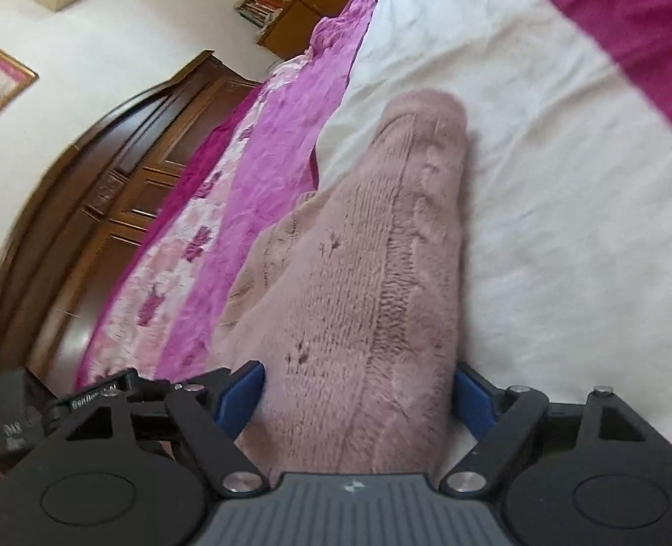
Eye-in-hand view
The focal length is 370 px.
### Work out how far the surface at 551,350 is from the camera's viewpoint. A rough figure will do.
About 104 mm

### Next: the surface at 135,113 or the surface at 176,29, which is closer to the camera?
The surface at 135,113

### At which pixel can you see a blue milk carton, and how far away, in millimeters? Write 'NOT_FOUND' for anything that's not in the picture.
NOT_FOUND

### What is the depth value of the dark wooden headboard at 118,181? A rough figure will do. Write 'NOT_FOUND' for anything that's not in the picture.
About 1218 mm

